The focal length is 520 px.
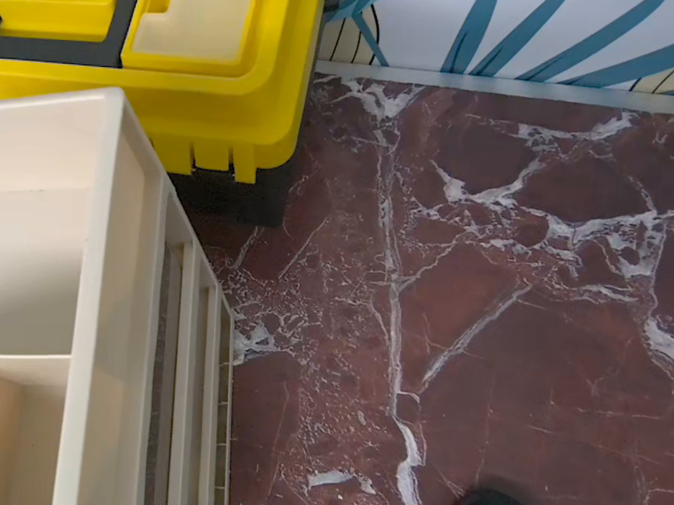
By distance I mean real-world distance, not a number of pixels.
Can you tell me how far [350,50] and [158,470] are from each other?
44.1 cm

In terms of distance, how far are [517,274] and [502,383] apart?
85mm

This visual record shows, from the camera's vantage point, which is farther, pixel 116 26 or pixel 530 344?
pixel 530 344

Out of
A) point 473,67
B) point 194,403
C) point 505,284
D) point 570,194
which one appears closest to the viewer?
point 194,403

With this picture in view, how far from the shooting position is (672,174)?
0.503 meters

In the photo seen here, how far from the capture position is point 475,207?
0.486 m

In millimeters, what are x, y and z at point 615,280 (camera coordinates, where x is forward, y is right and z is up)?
(468, 206, -23)

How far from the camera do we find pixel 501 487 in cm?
40.8

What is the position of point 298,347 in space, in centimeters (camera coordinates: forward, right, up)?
(43.4, -3.4, -7.4)

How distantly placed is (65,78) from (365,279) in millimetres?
276

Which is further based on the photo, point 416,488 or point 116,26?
point 416,488

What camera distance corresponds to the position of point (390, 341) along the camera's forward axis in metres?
0.441

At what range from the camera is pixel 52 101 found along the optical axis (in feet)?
0.562

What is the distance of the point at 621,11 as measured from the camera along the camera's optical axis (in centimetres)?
48.7

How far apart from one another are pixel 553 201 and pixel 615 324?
102 millimetres

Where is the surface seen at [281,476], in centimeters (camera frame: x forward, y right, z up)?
(39.7, -4.4, -16.3)

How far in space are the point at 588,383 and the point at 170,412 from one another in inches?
13.03

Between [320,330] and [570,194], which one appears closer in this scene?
[320,330]

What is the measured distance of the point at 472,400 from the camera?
42.9cm

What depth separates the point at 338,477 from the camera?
401mm

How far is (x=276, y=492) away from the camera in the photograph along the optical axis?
1.288 feet

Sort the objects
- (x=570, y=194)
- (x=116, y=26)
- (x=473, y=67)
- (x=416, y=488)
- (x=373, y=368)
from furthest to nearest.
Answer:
(x=473, y=67) → (x=570, y=194) → (x=373, y=368) → (x=416, y=488) → (x=116, y=26)
